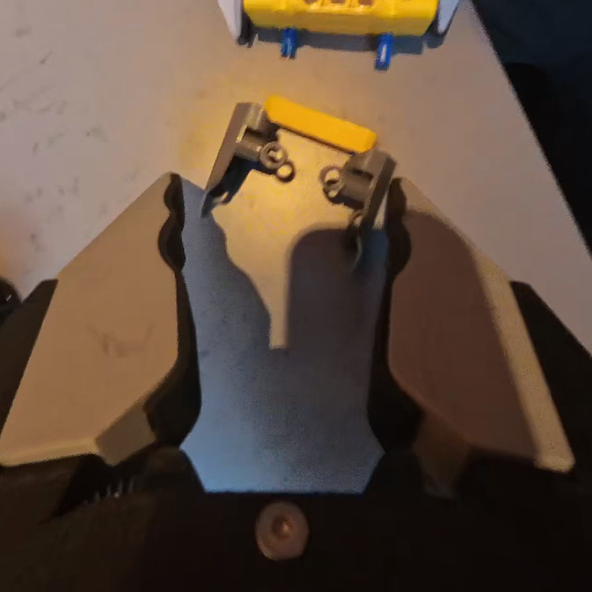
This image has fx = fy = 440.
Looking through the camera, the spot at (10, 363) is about 75 millimetres away.
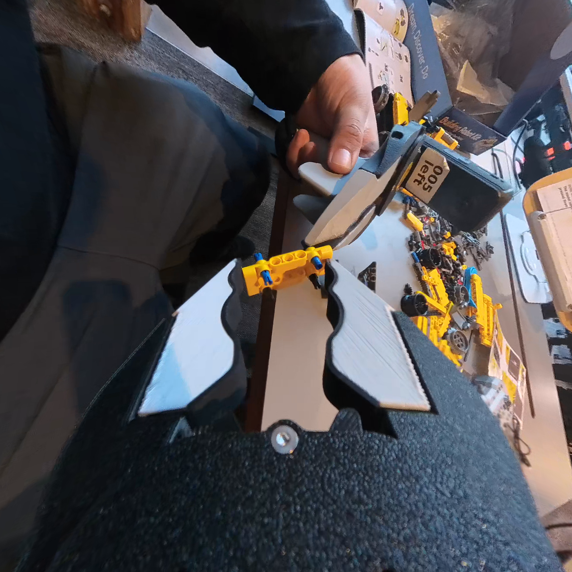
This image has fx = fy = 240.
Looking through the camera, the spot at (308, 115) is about 224 millimetres away.
